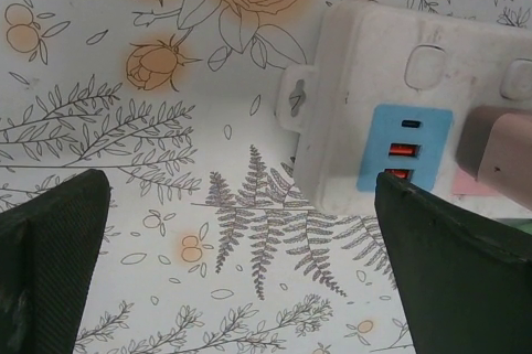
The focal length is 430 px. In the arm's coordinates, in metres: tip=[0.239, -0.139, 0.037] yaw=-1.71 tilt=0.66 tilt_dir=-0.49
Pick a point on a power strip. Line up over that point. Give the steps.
Power strip: at (389, 57)
Spot straight below the gripper: (222, 153)
Error right in the picture ≈ 0.052 m
Error up in the picture ≈ 0.042 m
Picture right, in the arm's axes = (cos(yaw), sin(yaw)) = (cos(-1.71), sin(-1.71)) = (-0.139, -0.990)
Picture up, in the arm's axes = (-sin(yaw), cos(yaw)) = (0.990, -0.139)
Move = error right × picture right + error up × picture up = 0.052 × (-0.139, -0.990) + 0.042 × (0.990, -0.139) = (0.034, -0.057) m
New position = tip + move = (0.239, -0.139) + (0.034, -0.057) = (0.273, -0.196) m
Length of the move = √(0.034² + (-0.057)²) = 0.066 m
Lined up before moving (within 0.02 m)? 0.066 ≥ 0.02, so no
